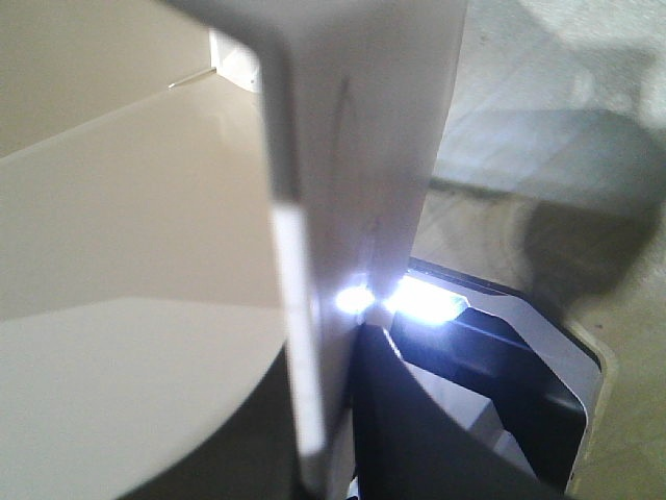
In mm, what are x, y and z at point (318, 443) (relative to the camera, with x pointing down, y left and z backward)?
(29, 2, -71)

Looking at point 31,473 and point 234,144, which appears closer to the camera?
point 31,473

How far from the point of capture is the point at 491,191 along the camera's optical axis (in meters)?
0.765

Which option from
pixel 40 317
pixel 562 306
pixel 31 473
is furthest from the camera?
pixel 562 306

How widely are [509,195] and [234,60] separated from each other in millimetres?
451

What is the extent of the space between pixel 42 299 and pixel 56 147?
151 mm

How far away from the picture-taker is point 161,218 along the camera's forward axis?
1.074ft

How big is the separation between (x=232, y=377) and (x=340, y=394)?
15.5 cm

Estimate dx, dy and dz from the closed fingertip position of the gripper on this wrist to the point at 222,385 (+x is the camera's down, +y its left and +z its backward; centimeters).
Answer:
(4.2, 5.2, -12.3)

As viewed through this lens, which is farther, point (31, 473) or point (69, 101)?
point (69, 101)

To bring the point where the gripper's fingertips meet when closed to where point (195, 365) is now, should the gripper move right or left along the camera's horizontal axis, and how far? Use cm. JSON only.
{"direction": "left", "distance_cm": 6.6}

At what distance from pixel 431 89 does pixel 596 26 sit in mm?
546

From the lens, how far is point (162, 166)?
375mm

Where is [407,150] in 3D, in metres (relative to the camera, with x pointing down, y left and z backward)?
(-0.028, -0.025, -0.176)

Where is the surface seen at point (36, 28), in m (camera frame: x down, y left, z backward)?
(-0.130, 0.188, -0.329)

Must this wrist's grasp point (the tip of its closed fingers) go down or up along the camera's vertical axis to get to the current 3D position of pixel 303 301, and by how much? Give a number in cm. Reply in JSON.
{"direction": "up", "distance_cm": 2.0}

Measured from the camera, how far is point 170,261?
29.8 centimetres

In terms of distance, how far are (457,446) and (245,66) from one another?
0.476 m

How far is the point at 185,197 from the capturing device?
348mm

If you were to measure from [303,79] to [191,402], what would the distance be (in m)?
0.203

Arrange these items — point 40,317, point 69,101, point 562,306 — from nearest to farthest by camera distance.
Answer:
point 40,317, point 69,101, point 562,306

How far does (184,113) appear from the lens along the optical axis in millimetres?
439

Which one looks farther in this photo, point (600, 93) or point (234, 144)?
point (600, 93)

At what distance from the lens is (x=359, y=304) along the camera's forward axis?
129 millimetres

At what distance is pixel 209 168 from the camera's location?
38.4 centimetres

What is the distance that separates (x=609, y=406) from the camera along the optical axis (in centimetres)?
77.8

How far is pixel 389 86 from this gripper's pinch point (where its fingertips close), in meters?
0.066
